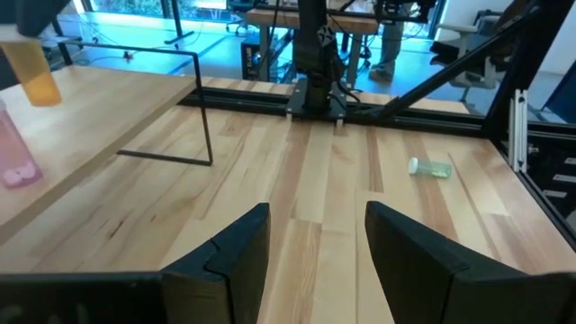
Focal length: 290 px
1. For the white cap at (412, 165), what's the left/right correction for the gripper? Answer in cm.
Right by 19.3 centimeters
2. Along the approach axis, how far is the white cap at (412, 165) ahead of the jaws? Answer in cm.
36.3 centimeters
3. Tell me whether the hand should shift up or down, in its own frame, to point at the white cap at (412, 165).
Down
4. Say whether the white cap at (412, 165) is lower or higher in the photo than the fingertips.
Higher
